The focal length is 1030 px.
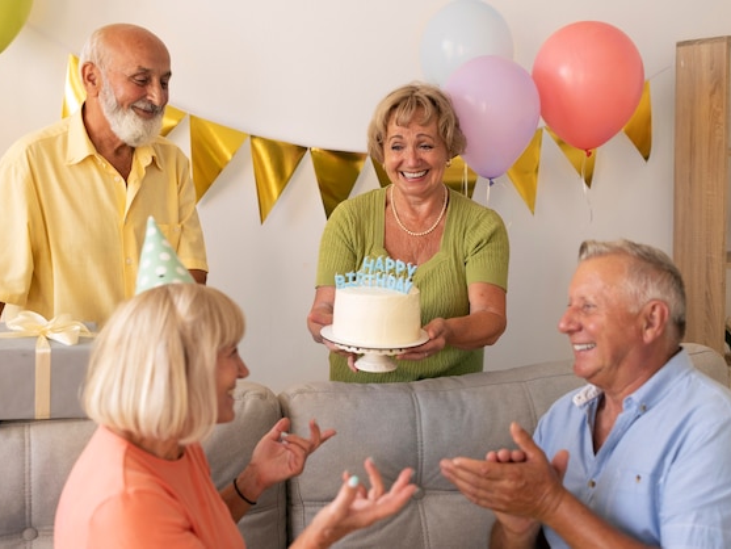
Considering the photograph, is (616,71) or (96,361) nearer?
(96,361)

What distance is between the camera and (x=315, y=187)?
337cm

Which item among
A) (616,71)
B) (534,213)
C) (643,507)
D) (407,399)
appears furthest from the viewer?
(534,213)

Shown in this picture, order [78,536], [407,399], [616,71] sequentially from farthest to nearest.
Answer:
[616,71] → [407,399] → [78,536]

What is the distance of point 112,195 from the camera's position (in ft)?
8.12

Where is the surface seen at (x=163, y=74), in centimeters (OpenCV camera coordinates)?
(-48, -48, 246)

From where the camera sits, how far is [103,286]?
246cm

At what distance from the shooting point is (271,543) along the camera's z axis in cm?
222

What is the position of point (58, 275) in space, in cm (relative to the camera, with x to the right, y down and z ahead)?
(-72, 0, 241)

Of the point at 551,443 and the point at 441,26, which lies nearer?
the point at 551,443

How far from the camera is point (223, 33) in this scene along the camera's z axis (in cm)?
317

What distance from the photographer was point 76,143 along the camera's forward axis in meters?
2.44

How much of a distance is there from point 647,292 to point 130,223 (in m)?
1.26

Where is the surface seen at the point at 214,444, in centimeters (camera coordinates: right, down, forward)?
(-32, 35, 215)

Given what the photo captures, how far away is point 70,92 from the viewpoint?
2.95 metres

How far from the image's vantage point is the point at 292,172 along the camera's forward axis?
10.9 feet

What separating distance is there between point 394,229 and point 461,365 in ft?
1.27

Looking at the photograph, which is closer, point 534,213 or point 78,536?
point 78,536

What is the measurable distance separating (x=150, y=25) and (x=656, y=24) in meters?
1.83

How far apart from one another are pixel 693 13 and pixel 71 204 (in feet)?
8.07

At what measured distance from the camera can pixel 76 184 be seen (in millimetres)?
2440

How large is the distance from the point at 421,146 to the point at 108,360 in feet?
4.29

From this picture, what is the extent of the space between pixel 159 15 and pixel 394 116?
0.95 m
